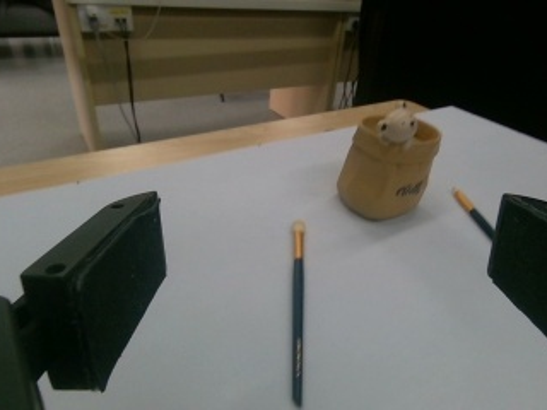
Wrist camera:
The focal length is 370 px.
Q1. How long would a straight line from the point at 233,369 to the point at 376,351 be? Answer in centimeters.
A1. 9

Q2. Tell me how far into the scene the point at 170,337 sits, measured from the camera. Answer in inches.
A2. 9

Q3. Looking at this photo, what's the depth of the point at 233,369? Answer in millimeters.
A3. 211

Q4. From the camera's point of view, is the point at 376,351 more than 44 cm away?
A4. No

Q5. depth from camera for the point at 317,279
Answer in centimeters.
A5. 27

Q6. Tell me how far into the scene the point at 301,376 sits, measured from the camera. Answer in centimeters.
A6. 21

